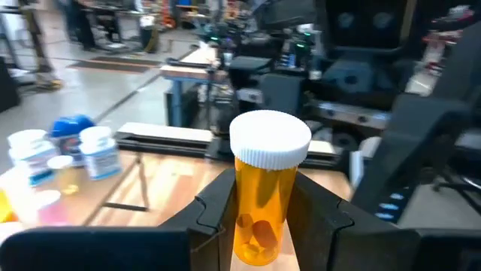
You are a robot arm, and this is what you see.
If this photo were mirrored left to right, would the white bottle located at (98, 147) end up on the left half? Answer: no
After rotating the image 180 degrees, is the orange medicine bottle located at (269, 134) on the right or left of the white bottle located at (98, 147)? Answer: left
